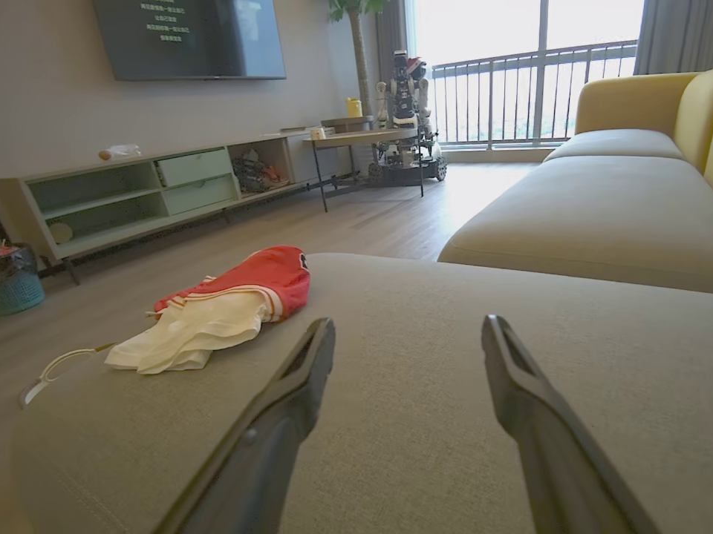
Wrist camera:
[INFO] pixel 411,66 camera distance: 10.2 ft
[INFO] measured depth of pixel 231,385: 1.2 ft
[INFO] deeper of pixel 384,64 and pixel 104,215: pixel 384,64
[INFO] depth at pixel 422,131: 10.1 ft
[INFO] measured depth of pixel 137,144: 7.7 ft
[INFO] straight-line distance pixel 104,215 to pixel 384,64: 10.6 ft
